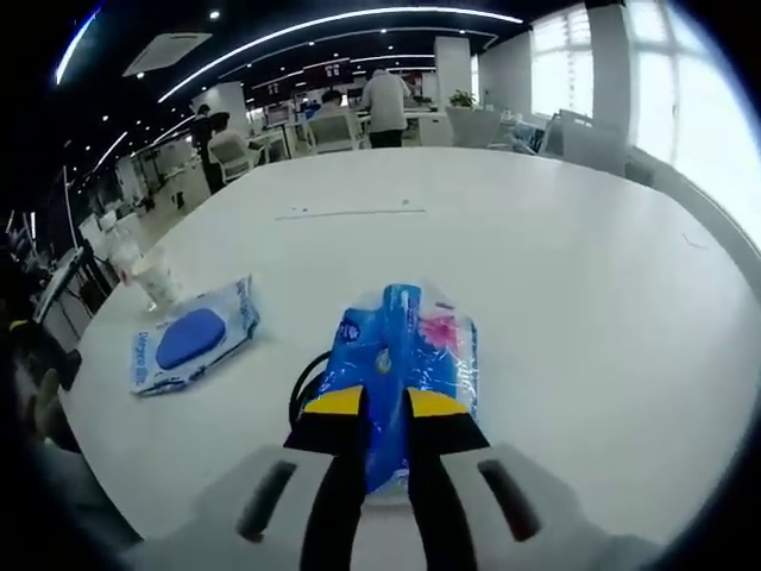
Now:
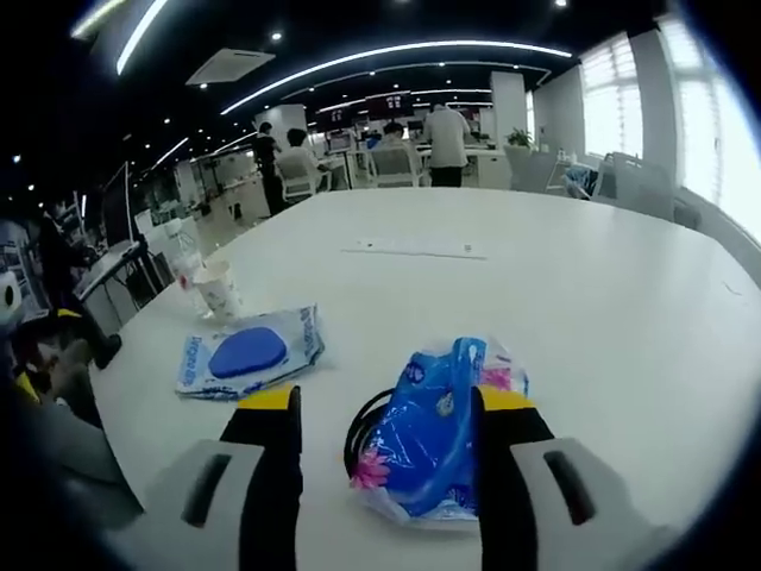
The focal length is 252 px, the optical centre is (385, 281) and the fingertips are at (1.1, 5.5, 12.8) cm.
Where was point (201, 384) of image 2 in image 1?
[152, 380]
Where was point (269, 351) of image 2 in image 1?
[209, 332]
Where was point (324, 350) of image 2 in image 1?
[260, 321]
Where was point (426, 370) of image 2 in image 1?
[360, 326]
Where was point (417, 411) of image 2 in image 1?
[356, 371]
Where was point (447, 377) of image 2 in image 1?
[382, 331]
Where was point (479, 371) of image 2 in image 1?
[415, 324]
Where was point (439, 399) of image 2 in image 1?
[377, 355]
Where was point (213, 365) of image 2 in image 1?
[159, 357]
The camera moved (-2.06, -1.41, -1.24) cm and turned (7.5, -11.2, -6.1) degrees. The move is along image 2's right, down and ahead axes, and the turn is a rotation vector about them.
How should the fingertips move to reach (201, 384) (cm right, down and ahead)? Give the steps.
Match in image 1: (152, 380)
Lens distortion: too large to triangulate
Depth by eye ≈ 23.0 cm
Right of the camera ≈ -22.7 cm
Down from the camera ≈ 12.9 cm
From the fingertips = (right, down, depth) - fingertips = (-22.7, 12.9, 23.0) - (1.1, 5.5, 12.8) = (-23.8, 7.4, 10.2) cm
Between the fingers? no
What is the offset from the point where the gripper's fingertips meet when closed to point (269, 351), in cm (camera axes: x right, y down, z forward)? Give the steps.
Match in image 1: (209, 332)
Lens distortion: too large to triangulate
Depth by eye ≈ 27.3 cm
Right of the camera ≈ -14.0 cm
Down from the camera ≈ 8.5 cm
From the fingertips = (right, down, depth) - fingertips = (-14.0, 8.5, 27.3) - (1.1, 5.5, 12.8) = (-15.1, 3.0, 14.5) cm
Between the fingers? no
